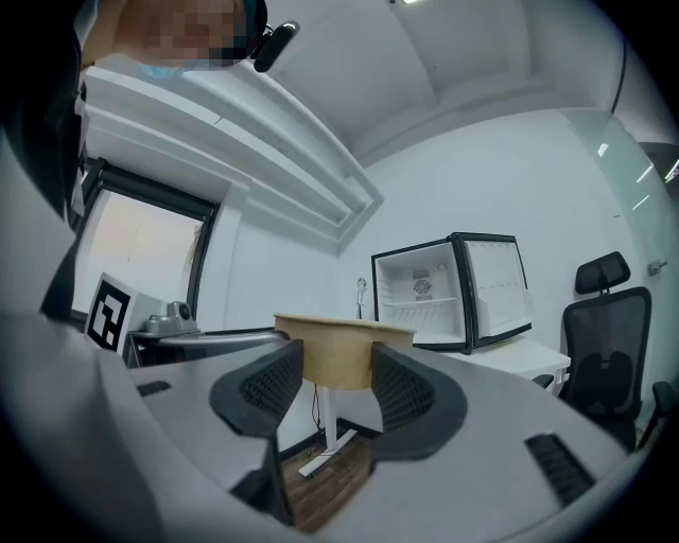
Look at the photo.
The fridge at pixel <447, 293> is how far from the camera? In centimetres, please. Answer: 76.1 centimeters
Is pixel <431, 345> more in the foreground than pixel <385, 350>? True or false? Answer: False
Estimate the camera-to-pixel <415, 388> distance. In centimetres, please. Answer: 6.3 centimeters
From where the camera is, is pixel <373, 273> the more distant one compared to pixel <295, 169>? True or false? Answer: False
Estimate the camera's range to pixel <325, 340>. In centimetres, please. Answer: 10.8 centimeters
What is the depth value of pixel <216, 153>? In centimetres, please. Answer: 73.4 centimeters
